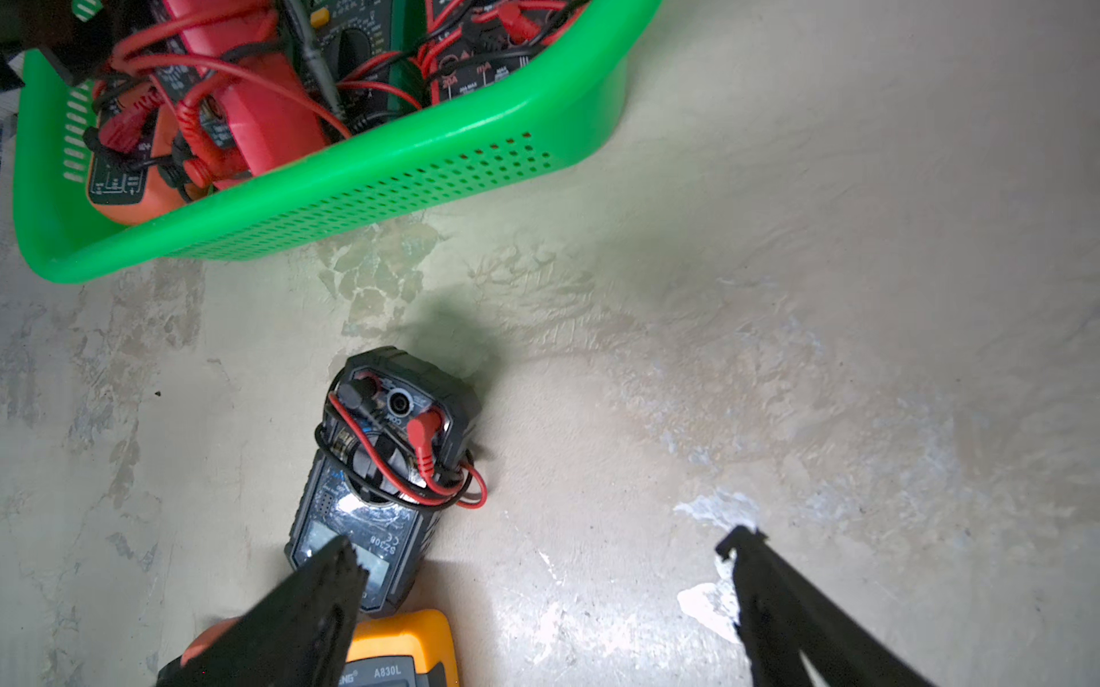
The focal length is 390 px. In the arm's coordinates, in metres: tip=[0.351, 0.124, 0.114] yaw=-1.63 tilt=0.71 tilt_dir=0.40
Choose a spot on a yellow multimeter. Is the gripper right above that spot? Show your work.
Yellow multimeter: pixel (403, 647)
Going straight down, the gripper lands at: (618, 486)
Gap right in the image: about -0.099 m
Gap up in the image: about -0.071 m
Image right, in the arm's axes = (cos(yaw), sin(yaw)) = (cos(-1.63), sin(-1.63)) = (-0.059, -0.998)
Image up, in the arm's axes = (-sin(yaw), cos(yaw)) = (0.998, -0.059)
Move = gap right * image right + gap up * image up = -0.099 * (-0.059, -0.998) + (-0.071) * (0.998, -0.059) = (-0.065, 0.103) m
Target = tip + move = (0.351, 0.124) + (-0.065, 0.103) = (0.286, 0.227) m
Distance to move = sqrt((-0.065)^2 + 0.103^2) = 0.122 m
Lined up (within 0.02 m)? 0.122 >= 0.02, so no
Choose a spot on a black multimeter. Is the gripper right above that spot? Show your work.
Black multimeter: pixel (395, 385)
Going straight down, the gripper lands at: (618, 486)
Gap right in the image: about -0.094 m
Gap up in the image: about 0.044 m
Image right, in the arm's axes = (cos(yaw), sin(yaw)) = (cos(-1.63), sin(-1.63)) = (-0.059, -0.998)
Image up, in the arm's axes = (-sin(yaw), cos(yaw)) = (0.998, -0.059)
Move = gap right * image right + gap up * image up = -0.094 * (-0.059, -0.998) + 0.044 * (0.998, -0.059) = (0.049, 0.091) m
Target = tip + move = (0.351, 0.124) + (0.049, 0.091) = (0.400, 0.215) m
Distance to move = sqrt(0.049^2 + 0.091^2) = 0.103 m
Lined up (within 0.02 m)? 0.103 >= 0.02, so no
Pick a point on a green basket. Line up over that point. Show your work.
Green basket: pixel (525, 127)
Going straight down, the gripper lands at: (618, 486)
Gap right in the image: about -0.009 m
Gap up in the image: about 0.113 m
Image right, in the arm's axes = (cos(yaw), sin(yaw)) = (cos(-1.63), sin(-1.63)) = (-0.059, -0.998)
Image up, in the arm's axes = (-sin(yaw), cos(yaw)) = (0.998, -0.059)
Move = gap right * image right + gap up * image up = -0.009 * (-0.059, -0.998) + 0.113 * (0.998, -0.059) = (0.113, 0.002) m
Target = tip + move = (0.351, 0.124) + (0.113, 0.002) = (0.464, 0.126) m
Distance to move = sqrt(0.113^2 + 0.002^2) = 0.113 m
Lined up to begin with (within 0.02 m)? 0.113 >= 0.02, so no
